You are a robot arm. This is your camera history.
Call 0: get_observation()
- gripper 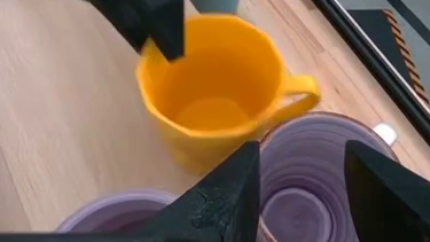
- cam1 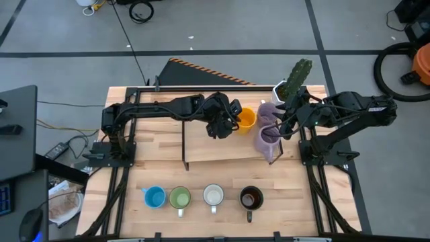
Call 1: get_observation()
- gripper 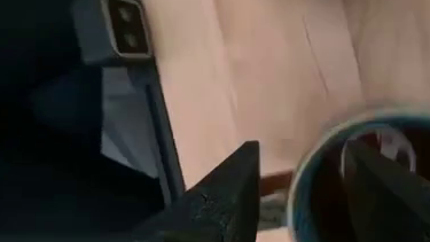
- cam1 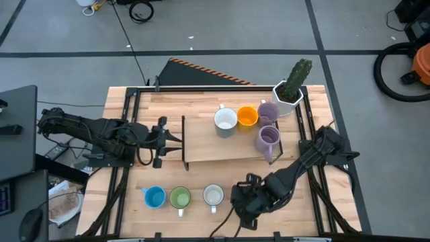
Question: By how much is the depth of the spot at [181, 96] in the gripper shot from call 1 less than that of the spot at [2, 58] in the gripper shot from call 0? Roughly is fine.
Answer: 2 inches.

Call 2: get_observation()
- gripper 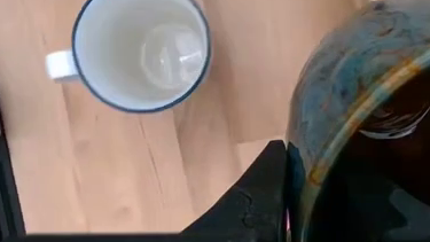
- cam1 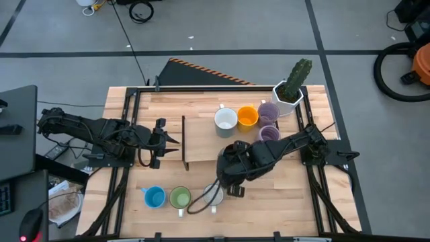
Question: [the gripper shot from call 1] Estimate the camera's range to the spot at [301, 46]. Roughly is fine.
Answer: Approx. 10 inches.

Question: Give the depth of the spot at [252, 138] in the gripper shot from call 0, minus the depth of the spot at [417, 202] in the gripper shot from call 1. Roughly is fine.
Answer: 7 inches.

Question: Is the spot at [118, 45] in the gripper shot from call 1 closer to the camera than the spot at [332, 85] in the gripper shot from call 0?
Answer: Yep.

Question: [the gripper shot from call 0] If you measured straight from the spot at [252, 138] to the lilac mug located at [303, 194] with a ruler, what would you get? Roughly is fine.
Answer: Approx. 2 inches.

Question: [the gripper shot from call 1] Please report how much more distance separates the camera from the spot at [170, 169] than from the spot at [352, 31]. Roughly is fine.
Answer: Approx. 2 inches.

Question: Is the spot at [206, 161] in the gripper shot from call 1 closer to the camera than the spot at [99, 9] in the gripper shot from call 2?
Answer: Nope.

